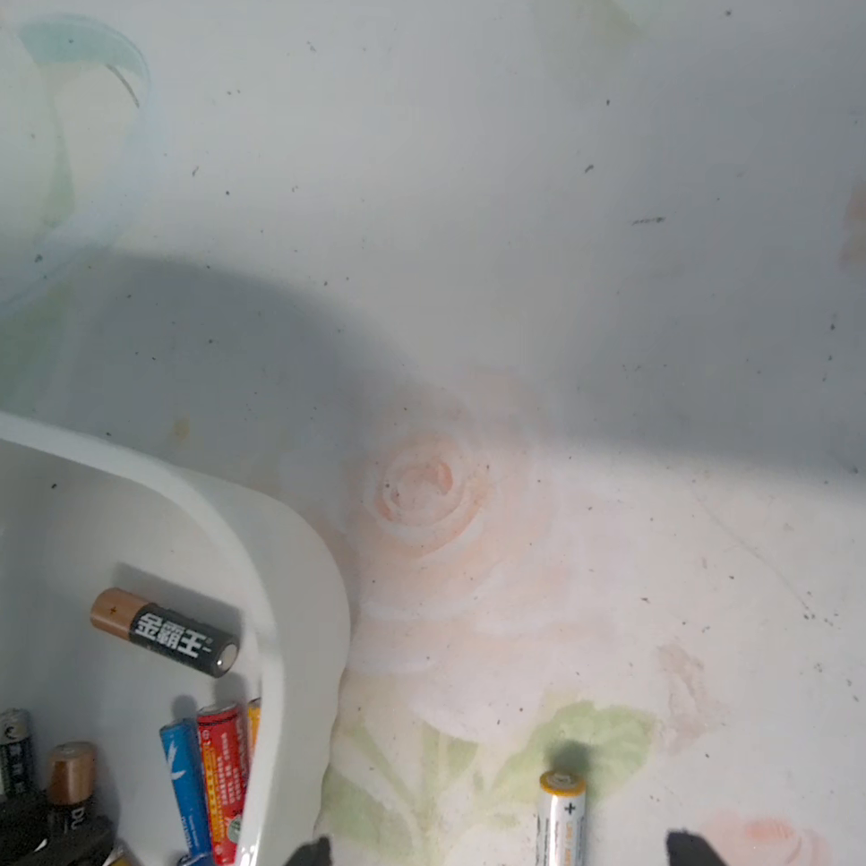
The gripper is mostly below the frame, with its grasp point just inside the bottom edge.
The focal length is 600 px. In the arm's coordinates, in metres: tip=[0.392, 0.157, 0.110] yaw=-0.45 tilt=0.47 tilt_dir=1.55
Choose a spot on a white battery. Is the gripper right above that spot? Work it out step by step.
White battery: pixel (562, 785)
Spot straight below the gripper: (548, 674)
Error right in the image ≈ 0.006 m
Error up in the image ≈ -0.029 m
Image right, in the arm's axes = (cos(yaw), sin(yaw)) = (cos(-0.45), sin(-0.45)) = (0.900, -0.435)
Image up, in the arm's axes = (-sin(yaw), cos(yaw)) = (0.435, 0.900)
Move = error right × image right + error up × image up = 0.006 × (0.900, -0.435) + (-0.029) × (0.435, 0.900) = (-0.007, -0.029) m
Target = tip + move = (0.392, 0.157) + (-0.007, -0.029) = (0.385, 0.128) m
Length of the move = √((-0.007)² + (-0.029)²) = 0.030 m
Lined up (within 0.02 m)? 0.030 ≥ 0.02, so no
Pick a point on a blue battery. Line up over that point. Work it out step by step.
Blue battery: pixel (181, 744)
Spot straight below the gripper: (548, 674)
Error right in the image ≈ -0.125 m
Error up in the image ≈ -0.028 m
Image right, in the arm's axes = (cos(yaw), sin(yaw)) = (cos(-0.45), sin(-0.45)) = (0.900, -0.435)
Image up, in the arm's axes = (-sin(yaw), cos(yaw)) = (0.435, 0.900)
Move = error right × image right + error up × image up = -0.125 × (0.900, -0.435) + (-0.028) × (0.435, 0.900) = (-0.125, 0.029) m
Target = tip + move = (0.392, 0.157) + (-0.125, 0.029) = (0.267, 0.186) m
Length of the move = √((-0.125)² + 0.029²) = 0.128 m
Lined up before moving (within 0.02 m)? 0.128 ≥ 0.02, so no
